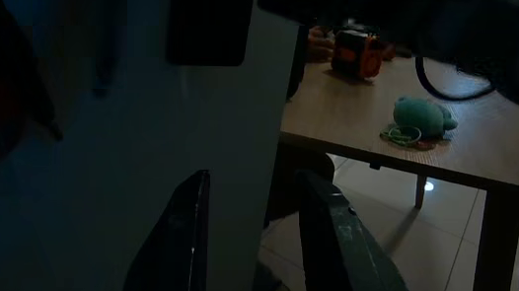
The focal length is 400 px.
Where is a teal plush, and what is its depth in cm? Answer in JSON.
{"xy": [420, 113], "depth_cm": 57.5}
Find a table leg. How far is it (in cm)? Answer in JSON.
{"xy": [503, 210], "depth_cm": 49.8}
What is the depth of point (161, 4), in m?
0.28
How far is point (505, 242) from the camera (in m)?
0.52
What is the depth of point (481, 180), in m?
0.49
